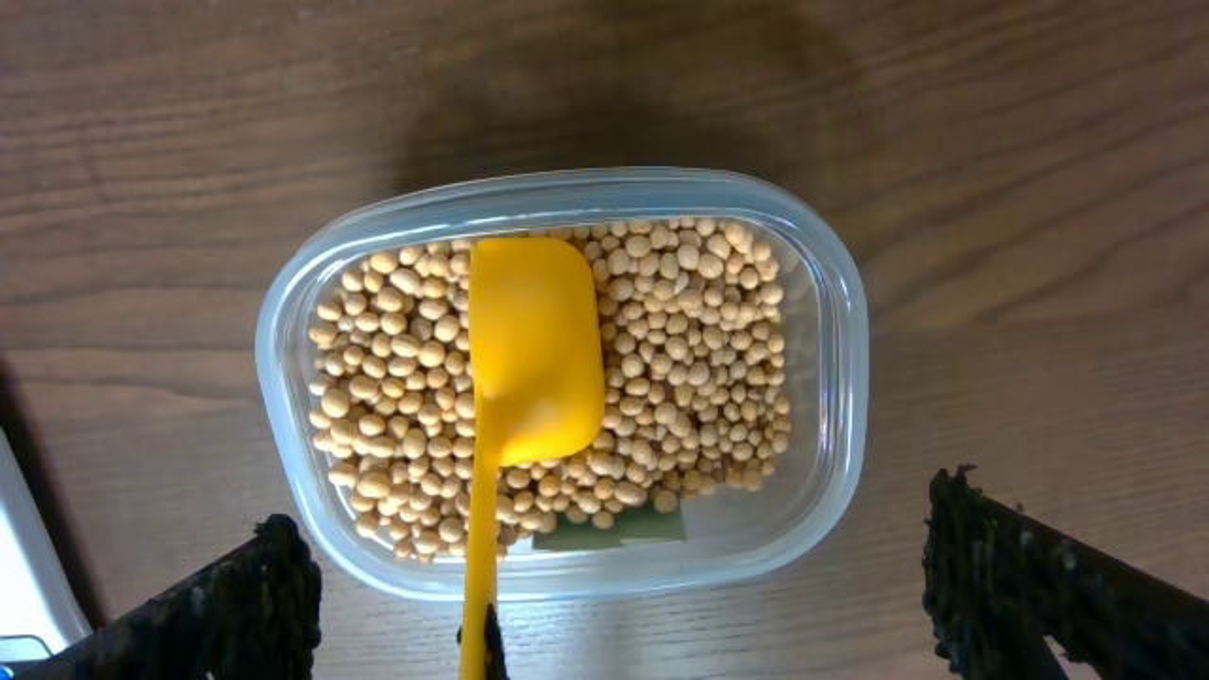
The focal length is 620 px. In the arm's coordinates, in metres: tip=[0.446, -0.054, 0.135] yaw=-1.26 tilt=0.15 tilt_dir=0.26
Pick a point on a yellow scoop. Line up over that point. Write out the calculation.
Yellow scoop: at (533, 350)
Spot straight below the gripper: (597, 395)
Offset right in the picture ≈ -0.017 m
Offset up in the picture ≈ 0.014 m
Picture right, in the arm's axes = (cos(yaw), sin(yaw)) = (cos(-1.26), sin(-1.26)) = (0.306, -0.952)
Picture up, in the arm's axes = (-sin(yaw), cos(yaw)) = (0.952, 0.306)
Move = offset right * picture right + offset up * picture up = -0.017 * (0.306, -0.952) + 0.014 * (0.952, 0.306) = (0.008, 0.020) m
Target = tip + move = (0.446, -0.054) + (0.008, 0.020) = (0.454, -0.034) m
Distance to move = sqrt(0.008^2 + 0.020^2) = 0.022 m
Lined up before moving (within 0.02 m)? 0.022 >= 0.02, so no
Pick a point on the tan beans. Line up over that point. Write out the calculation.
Tan beans: at (699, 359)
Spot straight below the gripper: (597, 395)
Offset right in the picture ≈ 0.031 m
Offset up in the picture ≈ 0.001 m
Picture right, in the arm's axes = (cos(yaw), sin(yaw)) = (cos(-1.26), sin(-1.26)) = (0.306, -0.952)
Picture up, in the arm's axes = (-sin(yaw), cos(yaw)) = (0.952, 0.306)
Move = offset right * picture right + offset up * picture up = 0.031 * (0.306, -0.952) + 0.001 * (0.952, 0.306) = (0.010, -0.029) m
Target = tip + move = (0.446, -0.054) + (0.010, -0.029) = (0.456, -0.083) m
Distance to move = sqrt(0.010^2 + (-0.029)^2) = 0.031 m
Lined up before moving (within 0.02 m)? 0.031 >= 0.02, so no
